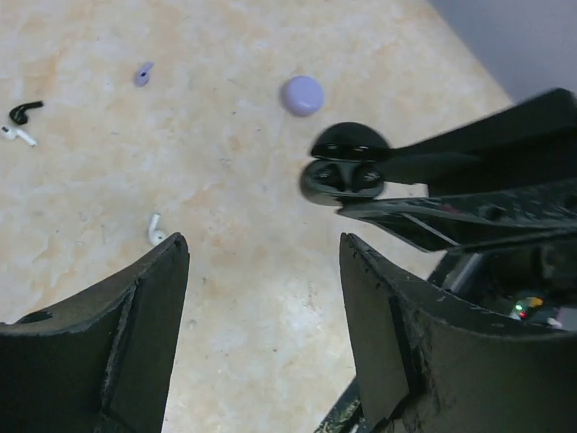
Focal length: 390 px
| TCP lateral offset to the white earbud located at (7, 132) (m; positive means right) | -0.24 |
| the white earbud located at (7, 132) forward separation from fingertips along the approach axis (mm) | 187 |
